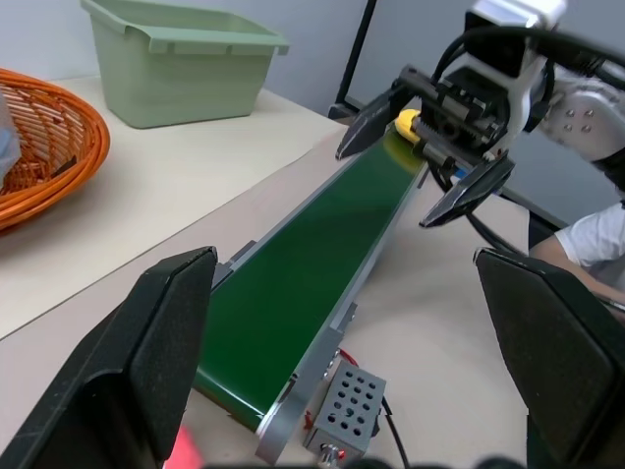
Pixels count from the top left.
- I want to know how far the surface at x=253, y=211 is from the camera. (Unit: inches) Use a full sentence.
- The surface at x=253, y=211 has a depth from the camera of 18.3 inches.
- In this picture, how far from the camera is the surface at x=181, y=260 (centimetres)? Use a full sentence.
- In camera coordinates, the surface at x=181, y=260 has a depth of 8.5 centimetres.
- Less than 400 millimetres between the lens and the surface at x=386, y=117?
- Yep
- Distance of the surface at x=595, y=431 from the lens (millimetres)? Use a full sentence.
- The distance between the lens and the surface at x=595, y=431 is 62 millimetres.
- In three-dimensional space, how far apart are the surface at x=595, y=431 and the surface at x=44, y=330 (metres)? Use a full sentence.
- distance from the surface at x=595, y=431 to the surface at x=44, y=330 is roughly 0.330 metres
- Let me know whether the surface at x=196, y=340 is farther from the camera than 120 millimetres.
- Nope
